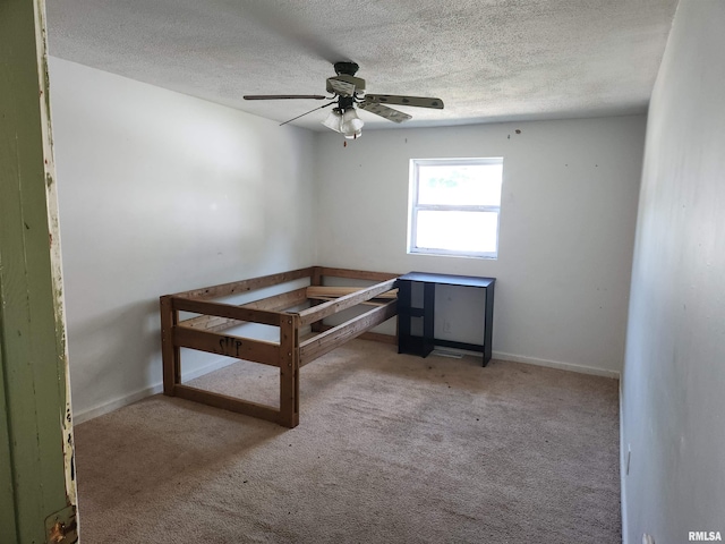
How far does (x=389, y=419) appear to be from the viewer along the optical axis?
3279 mm

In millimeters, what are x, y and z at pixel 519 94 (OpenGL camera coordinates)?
(1124, 1270, -3318)

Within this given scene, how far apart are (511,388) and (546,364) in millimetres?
750

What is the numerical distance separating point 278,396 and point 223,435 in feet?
2.26

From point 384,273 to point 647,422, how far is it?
3.68 metres

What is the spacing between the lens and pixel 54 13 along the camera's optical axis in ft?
6.77

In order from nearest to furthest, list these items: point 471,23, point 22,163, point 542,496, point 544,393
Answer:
point 22,163, point 471,23, point 542,496, point 544,393

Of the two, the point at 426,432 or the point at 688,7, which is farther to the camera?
the point at 426,432

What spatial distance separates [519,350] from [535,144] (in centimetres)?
198

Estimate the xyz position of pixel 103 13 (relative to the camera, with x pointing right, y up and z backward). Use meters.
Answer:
(-1.16, 1.16, -2.07)

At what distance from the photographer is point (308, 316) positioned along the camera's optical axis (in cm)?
318

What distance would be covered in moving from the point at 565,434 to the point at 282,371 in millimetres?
1952

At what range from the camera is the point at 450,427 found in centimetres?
318

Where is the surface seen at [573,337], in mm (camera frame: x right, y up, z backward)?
(1971, -608, -4320)

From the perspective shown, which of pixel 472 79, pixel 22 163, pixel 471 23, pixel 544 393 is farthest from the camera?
pixel 544 393

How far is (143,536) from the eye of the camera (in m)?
2.09

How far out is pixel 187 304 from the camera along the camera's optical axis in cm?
342

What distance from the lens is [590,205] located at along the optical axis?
4156 millimetres

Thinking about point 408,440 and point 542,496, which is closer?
point 542,496

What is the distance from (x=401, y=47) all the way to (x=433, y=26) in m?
0.31

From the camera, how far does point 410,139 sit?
4840 mm

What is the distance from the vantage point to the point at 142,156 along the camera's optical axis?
3391mm

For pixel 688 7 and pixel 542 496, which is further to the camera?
pixel 542 496
